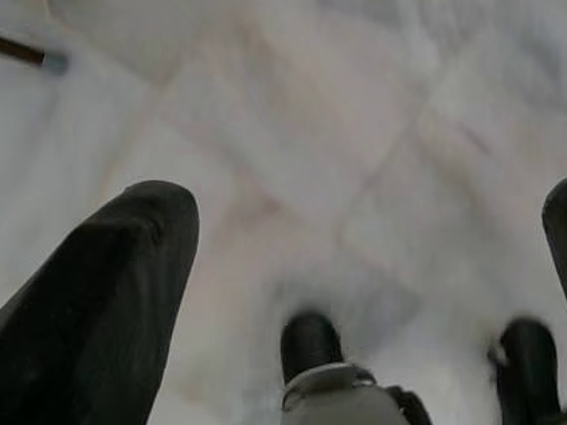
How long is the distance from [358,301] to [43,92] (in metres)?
0.450

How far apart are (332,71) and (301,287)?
0.868ft

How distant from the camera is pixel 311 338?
61.2 centimetres

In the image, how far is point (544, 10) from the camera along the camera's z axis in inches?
26.15

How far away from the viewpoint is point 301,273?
25.56 inches

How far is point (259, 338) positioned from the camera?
0.645 meters

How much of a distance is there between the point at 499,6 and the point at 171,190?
0.694m

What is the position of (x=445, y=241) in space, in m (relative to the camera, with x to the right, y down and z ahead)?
(0.197, 0.035, 0.649)

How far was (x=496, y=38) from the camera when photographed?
663 mm

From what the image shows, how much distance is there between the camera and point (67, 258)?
71mm

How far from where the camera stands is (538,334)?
0.623 m

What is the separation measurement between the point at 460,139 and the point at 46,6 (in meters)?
0.534

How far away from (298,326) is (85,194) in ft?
0.960

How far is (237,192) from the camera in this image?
65.7cm

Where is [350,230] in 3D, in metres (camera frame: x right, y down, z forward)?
(0.081, 0.021, 0.652)

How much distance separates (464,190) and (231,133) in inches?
11.50

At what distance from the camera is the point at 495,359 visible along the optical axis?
2.075 ft

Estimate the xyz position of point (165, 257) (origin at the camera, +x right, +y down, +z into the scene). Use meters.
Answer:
(-0.018, 0.007, 0.086)
